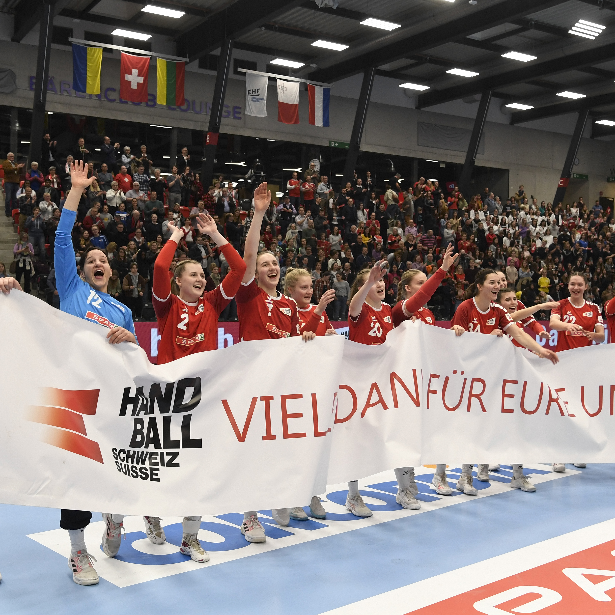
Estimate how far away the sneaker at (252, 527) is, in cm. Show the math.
Opposite edges: (253, 515), (253, 542)
Real span parallel to the image plane ≈ 17.3 cm
Span in pixels = 542 - 515 = 27 px
Focal length ≈ 870 px
Depth = focal length * real span / span in pixels = 870 * 17.3 / 27 = 557.4 cm
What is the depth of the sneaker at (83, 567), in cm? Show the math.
Opposite edges: (83, 549), (83, 585)
Real span parallel to the image plane ≈ 19.4 cm
Span in pixels = 585 - 549 = 36 px
Depth = focal length * real span / span in pixels = 870 * 19.4 / 36 = 468.8 cm
